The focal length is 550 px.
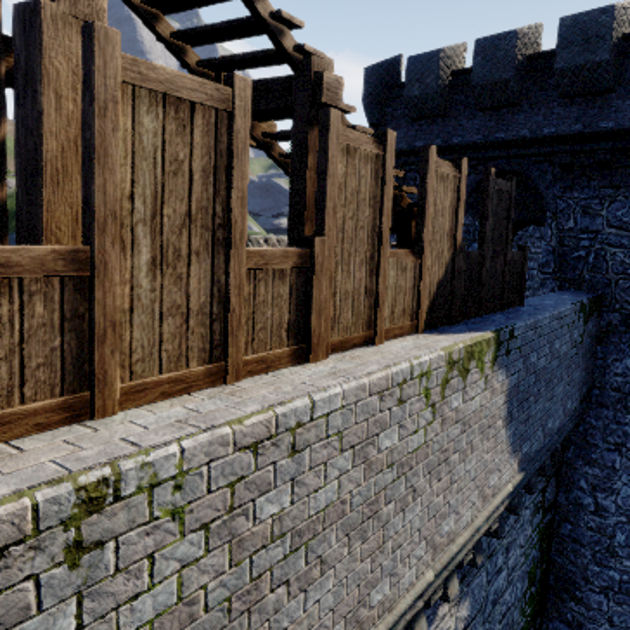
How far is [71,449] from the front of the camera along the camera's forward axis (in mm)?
3033

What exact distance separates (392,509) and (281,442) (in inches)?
77.2

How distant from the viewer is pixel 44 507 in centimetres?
262

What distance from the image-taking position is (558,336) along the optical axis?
9.65m

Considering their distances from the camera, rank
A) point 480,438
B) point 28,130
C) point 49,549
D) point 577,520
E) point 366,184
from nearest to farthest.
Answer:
1. point 49,549
2. point 28,130
3. point 366,184
4. point 480,438
5. point 577,520

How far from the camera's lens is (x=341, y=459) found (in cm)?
444

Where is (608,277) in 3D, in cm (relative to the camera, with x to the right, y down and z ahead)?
(719, -92, 1269)

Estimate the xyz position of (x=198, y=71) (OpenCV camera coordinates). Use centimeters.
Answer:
(-128, -276, 637)

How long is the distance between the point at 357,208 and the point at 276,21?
1925mm

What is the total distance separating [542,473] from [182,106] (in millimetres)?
10883

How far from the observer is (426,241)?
20.9 feet

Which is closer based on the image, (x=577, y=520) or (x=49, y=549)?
(x=49, y=549)

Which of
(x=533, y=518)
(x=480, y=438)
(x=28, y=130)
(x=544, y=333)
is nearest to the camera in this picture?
(x=28, y=130)

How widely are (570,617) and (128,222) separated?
14.4 m

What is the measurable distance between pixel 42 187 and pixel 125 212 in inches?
28.1

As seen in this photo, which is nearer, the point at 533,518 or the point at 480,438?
the point at 480,438

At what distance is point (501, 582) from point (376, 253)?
7.84 metres

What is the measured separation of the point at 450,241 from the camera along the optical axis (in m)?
7.01

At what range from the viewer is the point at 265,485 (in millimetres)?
3758

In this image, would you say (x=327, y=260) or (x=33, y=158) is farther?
(x=327, y=260)

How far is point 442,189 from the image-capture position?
663cm

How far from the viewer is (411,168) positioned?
17.7 m

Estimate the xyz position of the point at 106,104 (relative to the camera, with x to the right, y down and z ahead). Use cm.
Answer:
(-113, -118, 321)
